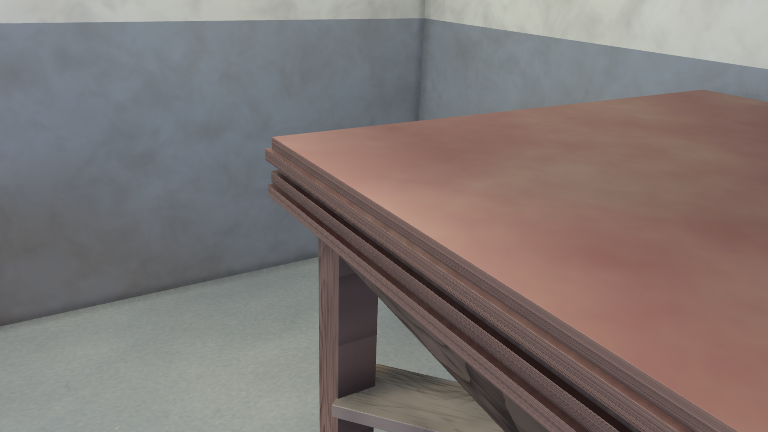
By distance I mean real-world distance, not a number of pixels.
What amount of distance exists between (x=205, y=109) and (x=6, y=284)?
80.7 cm

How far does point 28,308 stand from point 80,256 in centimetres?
22.2

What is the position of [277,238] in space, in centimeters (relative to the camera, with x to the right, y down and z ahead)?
(-40.0, 8.5, 233.0)

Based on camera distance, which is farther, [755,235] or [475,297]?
[755,235]

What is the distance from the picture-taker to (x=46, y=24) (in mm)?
1718

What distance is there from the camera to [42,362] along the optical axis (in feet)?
5.778

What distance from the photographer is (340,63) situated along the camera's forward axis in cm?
222.1

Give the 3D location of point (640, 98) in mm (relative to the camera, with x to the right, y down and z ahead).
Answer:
(531, -243, 1283)

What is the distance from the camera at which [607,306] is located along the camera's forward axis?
1.556 feet

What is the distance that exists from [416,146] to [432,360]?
1092 mm

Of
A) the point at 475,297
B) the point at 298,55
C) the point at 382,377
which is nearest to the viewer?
the point at 475,297

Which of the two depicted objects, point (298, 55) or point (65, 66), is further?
point (298, 55)

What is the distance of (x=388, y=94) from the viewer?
93.29 inches

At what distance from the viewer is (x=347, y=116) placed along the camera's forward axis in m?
2.309

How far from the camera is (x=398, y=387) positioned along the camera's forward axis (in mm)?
1023

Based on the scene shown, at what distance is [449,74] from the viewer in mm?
2263

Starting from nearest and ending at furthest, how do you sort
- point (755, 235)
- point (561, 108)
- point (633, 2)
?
point (755, 235) < point (561, 108) < point (633, 2)

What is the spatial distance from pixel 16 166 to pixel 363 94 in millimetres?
1158

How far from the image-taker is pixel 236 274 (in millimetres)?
2292

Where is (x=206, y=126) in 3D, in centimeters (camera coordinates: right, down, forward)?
(-58.6, -29.6, 204.7)

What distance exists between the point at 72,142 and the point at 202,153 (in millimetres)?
391

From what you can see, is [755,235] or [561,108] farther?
[561,108]

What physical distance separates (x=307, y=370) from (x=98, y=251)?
0.810 metres
